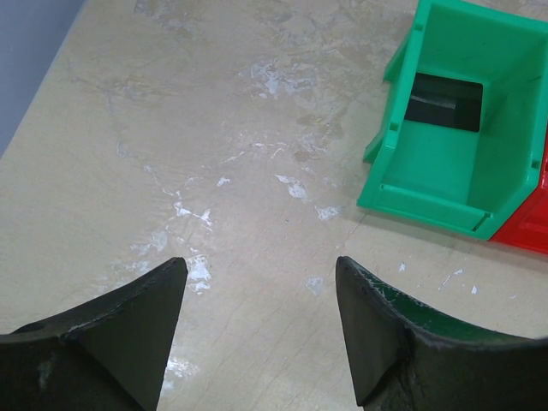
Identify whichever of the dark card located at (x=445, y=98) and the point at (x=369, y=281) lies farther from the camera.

dark card located at (x=445, y=98)

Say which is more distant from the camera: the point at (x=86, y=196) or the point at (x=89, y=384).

point at (x=86, y=196)

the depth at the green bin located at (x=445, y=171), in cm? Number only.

32.9

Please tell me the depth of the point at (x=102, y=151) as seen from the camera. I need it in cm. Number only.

33.3

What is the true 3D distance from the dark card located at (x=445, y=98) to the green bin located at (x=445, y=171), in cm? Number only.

7.7

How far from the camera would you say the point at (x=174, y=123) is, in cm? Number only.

33.8

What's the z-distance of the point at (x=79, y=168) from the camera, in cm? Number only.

33.0

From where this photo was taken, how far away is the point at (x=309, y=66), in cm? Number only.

34.8

